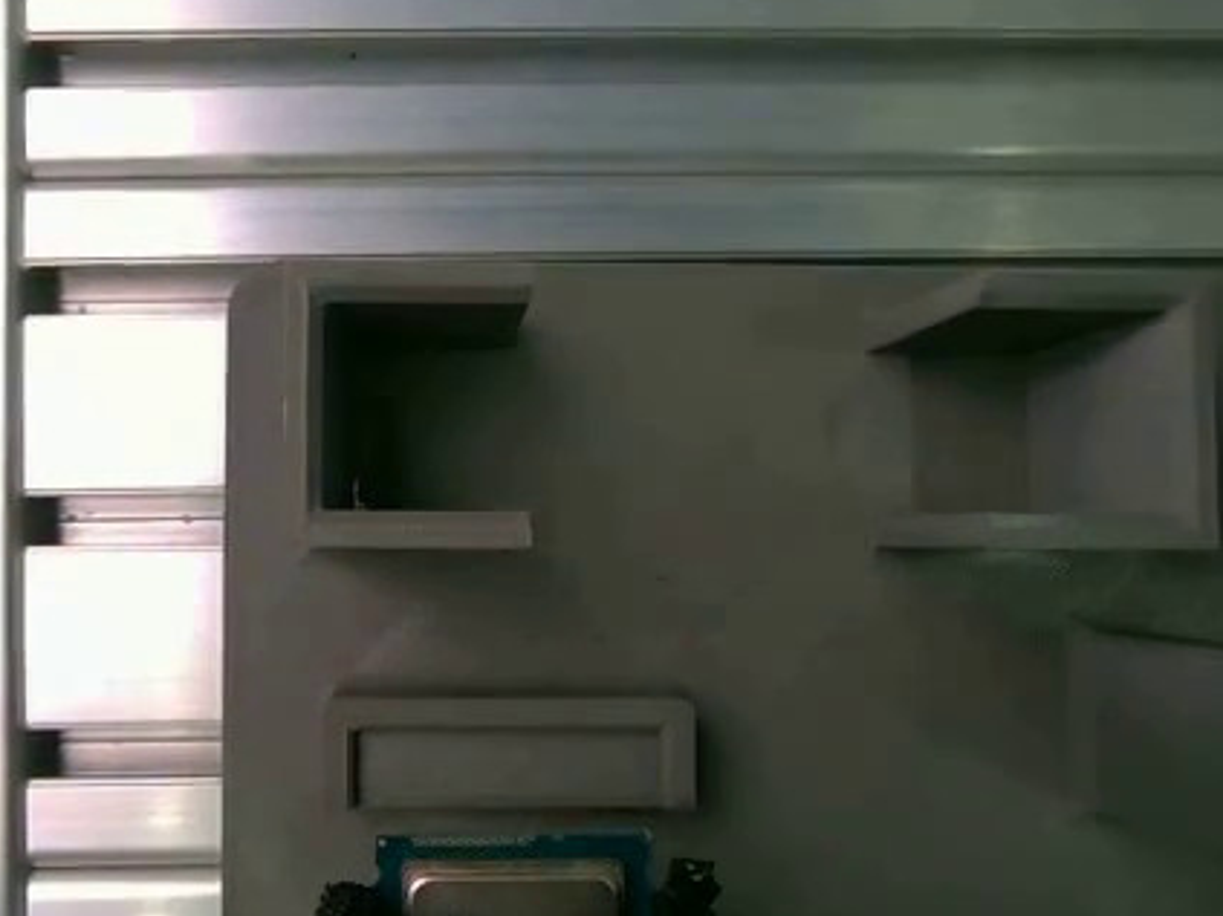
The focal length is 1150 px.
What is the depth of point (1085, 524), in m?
0.154
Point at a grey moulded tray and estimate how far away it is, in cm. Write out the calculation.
Position in the image: (1056, 391)
Endpoints: (902, 417), (1211, 407)
Size in the image = sqrt((1211 - 902)**2 + (417 - 407)**2) = 309 px
Physical size ~ 4.7 cm
Depth = focal length * physical size / size in the image = 1150 * 4.7 / 309 = 17.5 cm
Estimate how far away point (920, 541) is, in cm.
17.5
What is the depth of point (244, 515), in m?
0.192
